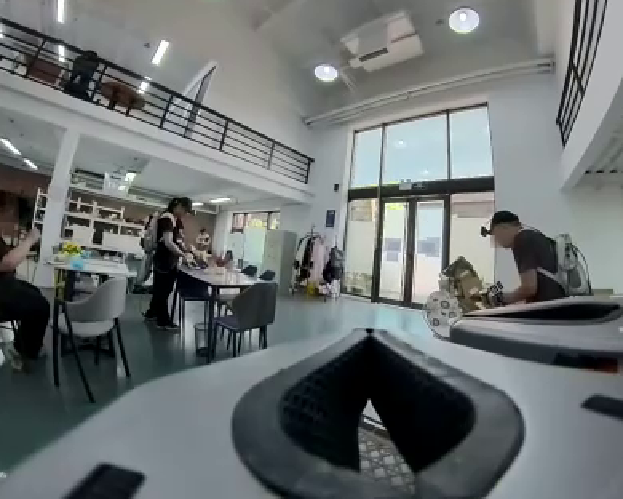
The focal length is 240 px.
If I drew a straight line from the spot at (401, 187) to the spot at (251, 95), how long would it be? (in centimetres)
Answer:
That's roughly 372.7 centimetres.
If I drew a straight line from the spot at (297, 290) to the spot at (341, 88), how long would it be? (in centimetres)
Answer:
That's roughly 496.4 centimetres.
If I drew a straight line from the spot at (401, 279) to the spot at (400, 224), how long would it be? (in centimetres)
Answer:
That's roughly 109.7 centimetres.
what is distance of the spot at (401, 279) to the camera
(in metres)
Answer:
The spot at (401, 279) sits about 4.513 metres away.
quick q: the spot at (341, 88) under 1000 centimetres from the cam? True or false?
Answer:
true
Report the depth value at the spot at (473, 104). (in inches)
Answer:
Approximately 135.7 inches.
